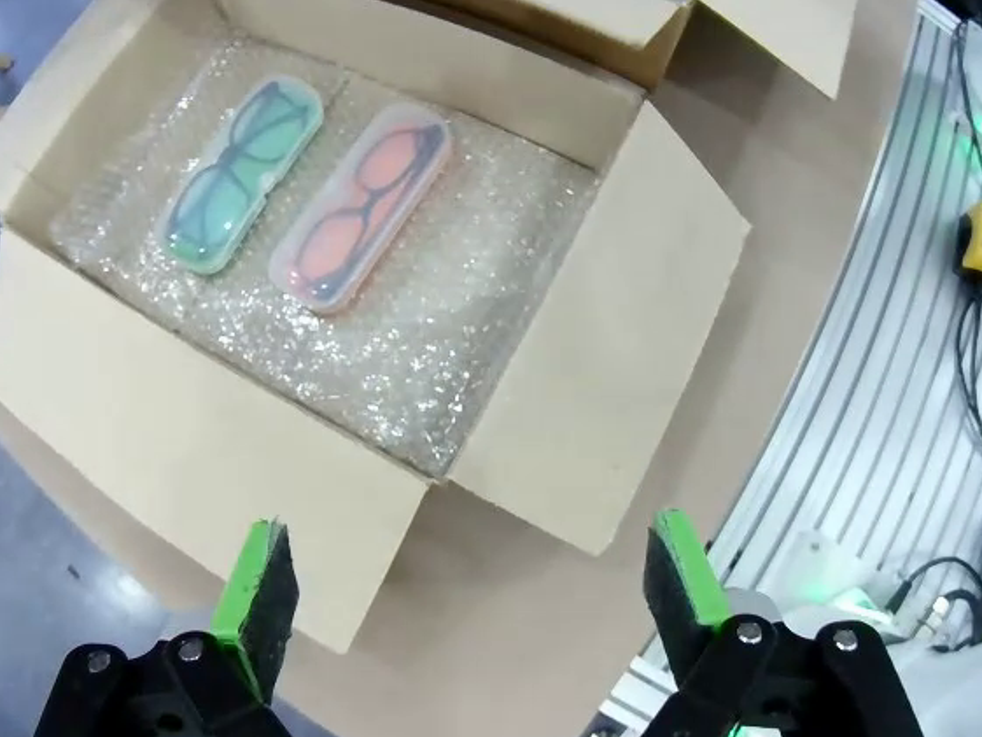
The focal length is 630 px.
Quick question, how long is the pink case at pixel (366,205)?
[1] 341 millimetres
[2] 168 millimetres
2
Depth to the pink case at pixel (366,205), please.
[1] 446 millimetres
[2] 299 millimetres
1
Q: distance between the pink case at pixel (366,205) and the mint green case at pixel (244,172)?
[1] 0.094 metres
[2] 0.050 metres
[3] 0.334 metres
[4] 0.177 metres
1
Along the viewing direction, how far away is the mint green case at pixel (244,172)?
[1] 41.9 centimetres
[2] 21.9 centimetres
1
